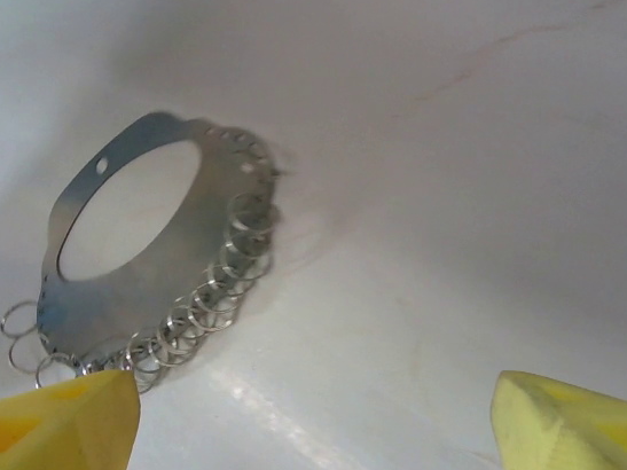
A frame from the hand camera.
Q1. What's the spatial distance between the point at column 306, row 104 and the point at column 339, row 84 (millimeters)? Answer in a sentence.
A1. It's about 18 millimetres.

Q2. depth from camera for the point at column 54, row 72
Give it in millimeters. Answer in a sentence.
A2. The point at column 54, row 72 sits about 278 millimetres away.

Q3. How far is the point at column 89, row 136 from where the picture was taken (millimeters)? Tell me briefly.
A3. Depth: 260 millimetres.

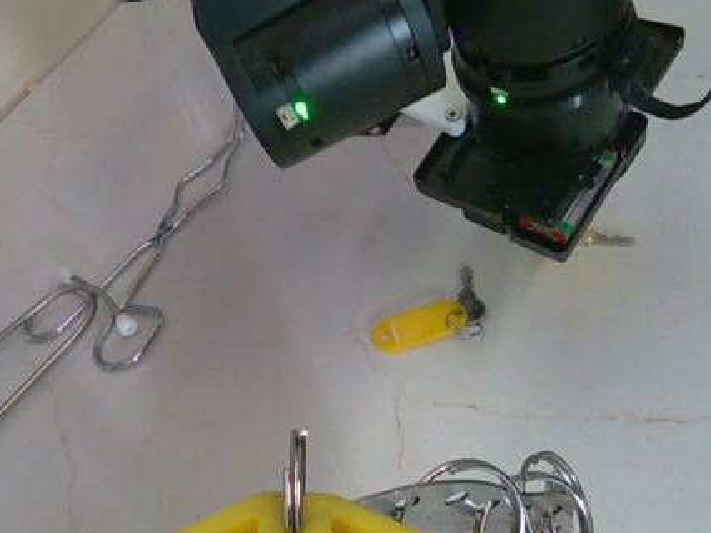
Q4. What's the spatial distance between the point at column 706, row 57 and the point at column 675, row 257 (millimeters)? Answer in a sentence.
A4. It's about 176 millimetres.

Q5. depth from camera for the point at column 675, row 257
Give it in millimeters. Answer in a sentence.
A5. The point at column 675, row 257 sits about 336 millimetres away.

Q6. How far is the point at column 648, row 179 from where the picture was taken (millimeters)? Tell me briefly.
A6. Depth: 376 millimetres.

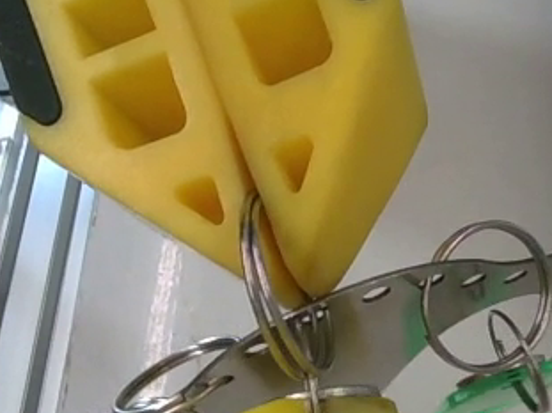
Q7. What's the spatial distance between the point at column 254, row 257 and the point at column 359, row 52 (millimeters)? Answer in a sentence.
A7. It's about 27 millimetres.

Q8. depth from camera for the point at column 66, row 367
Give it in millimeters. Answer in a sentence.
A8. The point at column 66, row 367 sits about 347 millimetres away.

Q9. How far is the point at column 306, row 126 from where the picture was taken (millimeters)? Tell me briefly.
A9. Depth: 83 millimetres.

